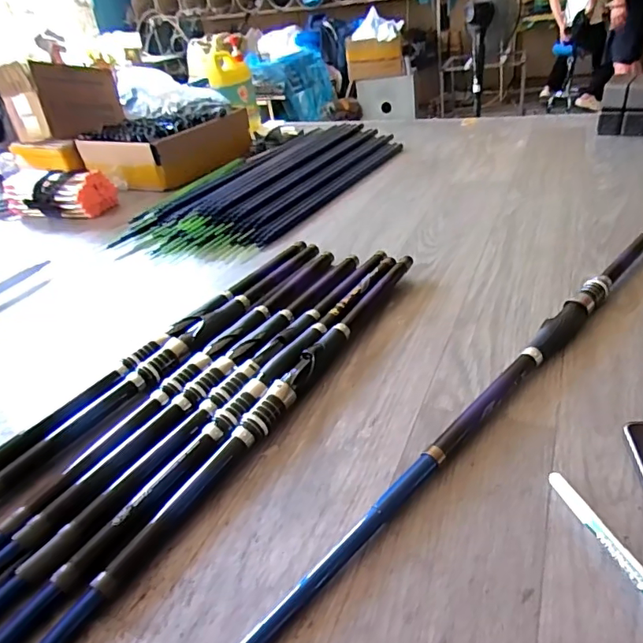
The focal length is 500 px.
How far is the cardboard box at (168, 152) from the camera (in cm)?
126.6
